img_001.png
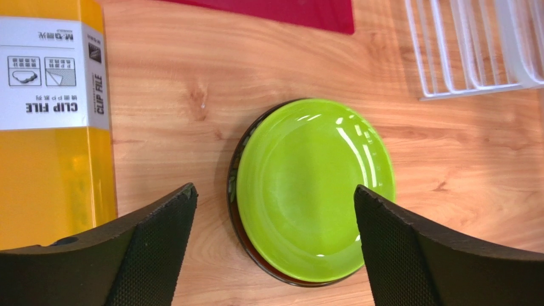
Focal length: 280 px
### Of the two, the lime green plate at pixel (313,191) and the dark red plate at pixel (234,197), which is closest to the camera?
the dark red plate

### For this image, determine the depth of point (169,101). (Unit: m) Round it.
0.22 metres

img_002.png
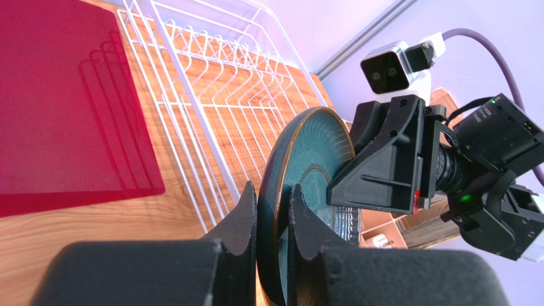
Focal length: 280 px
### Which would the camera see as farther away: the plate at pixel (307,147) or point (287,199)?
the plate at pixel (307,147)

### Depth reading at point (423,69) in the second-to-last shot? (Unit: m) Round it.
0.33 metres

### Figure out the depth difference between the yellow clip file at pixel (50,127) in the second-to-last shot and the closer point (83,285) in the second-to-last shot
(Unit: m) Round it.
0.11 metres

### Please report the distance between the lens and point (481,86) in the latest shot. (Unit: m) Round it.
0.69 metres

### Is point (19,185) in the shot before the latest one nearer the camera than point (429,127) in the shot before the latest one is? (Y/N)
Y

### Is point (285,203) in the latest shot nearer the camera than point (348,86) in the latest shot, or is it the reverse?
point (285,203) in the latest shot

